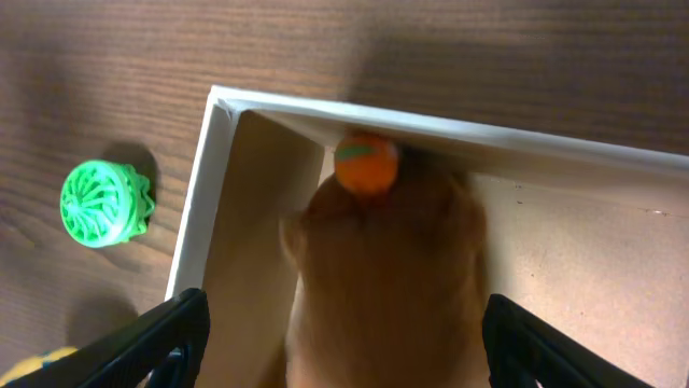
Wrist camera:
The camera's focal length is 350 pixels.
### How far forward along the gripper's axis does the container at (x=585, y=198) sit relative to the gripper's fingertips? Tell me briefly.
7.4 centimeters from the fingertips.

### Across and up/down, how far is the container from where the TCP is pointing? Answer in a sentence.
It needs 11.2 centimeters to the right and 0.2 centimeters up.

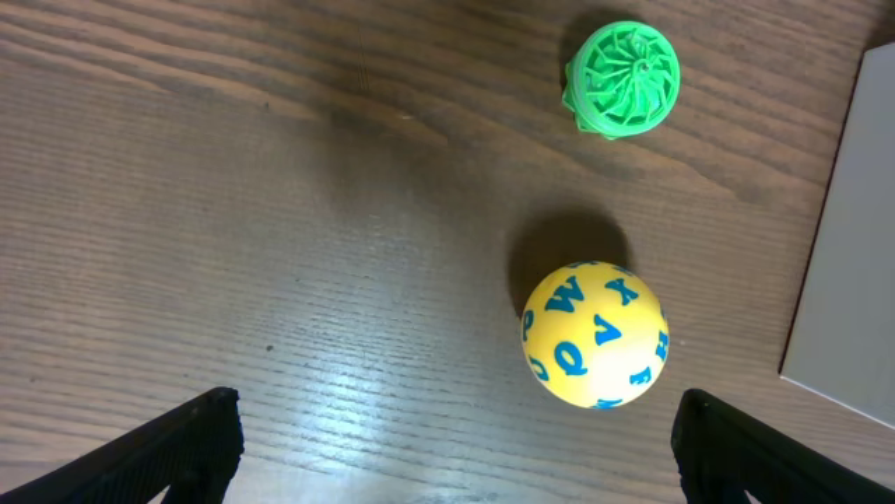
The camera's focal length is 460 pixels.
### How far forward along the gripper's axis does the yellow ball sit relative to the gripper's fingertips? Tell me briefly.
8.0 centimeters from the fingertips.

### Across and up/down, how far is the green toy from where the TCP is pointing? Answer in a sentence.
It needs 7.8 centimeters to the right and 5.6 centimeters up.

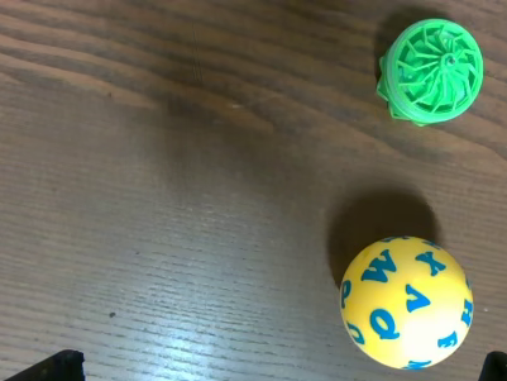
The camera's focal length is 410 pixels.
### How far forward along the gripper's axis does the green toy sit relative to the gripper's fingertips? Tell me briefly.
15.1 centimeters from the fingertips.

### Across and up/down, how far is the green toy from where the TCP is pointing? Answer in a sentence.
It needs 7.9 centimeters to the right and 5.6 centimeters up.

